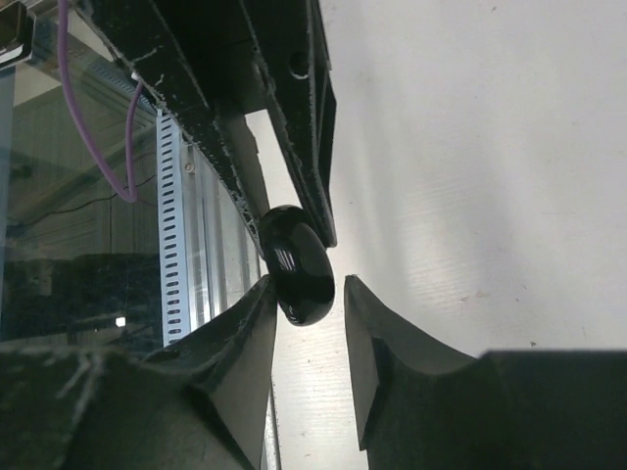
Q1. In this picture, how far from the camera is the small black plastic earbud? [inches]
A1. 5.7

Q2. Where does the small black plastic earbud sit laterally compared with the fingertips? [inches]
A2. left 0.2

